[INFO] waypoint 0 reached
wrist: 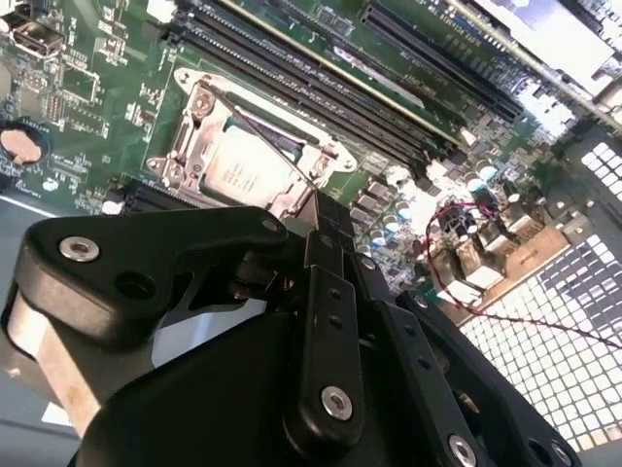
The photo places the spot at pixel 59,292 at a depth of 6.4 centimetres.
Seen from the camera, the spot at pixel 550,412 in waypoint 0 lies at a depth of 17.9 centimetres.
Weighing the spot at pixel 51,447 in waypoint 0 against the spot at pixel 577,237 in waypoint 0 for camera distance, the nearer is the spot at pixel 51,447 in waypoint 0.
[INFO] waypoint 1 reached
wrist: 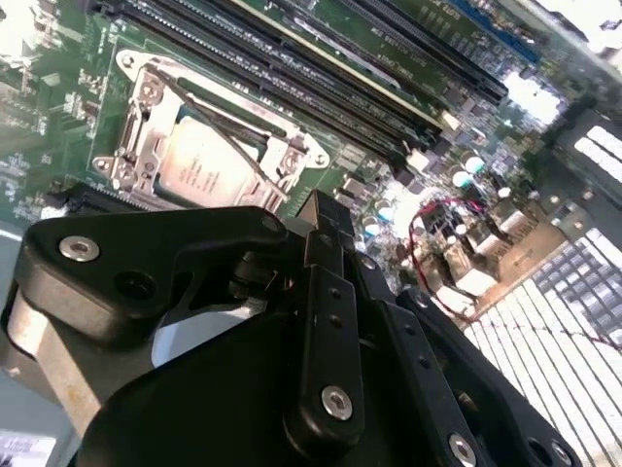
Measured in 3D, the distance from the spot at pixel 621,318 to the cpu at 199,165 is 19.1 centimetres.
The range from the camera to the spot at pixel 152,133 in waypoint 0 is 20.5 centimetres.
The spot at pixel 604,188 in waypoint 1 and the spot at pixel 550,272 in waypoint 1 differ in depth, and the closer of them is the spot at pixel 604,188 in waypoint 1.
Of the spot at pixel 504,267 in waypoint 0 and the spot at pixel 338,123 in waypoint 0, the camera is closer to the spot at pixel 338,123 in waypoint 0.
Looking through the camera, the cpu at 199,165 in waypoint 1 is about 18.5 centimetres away.
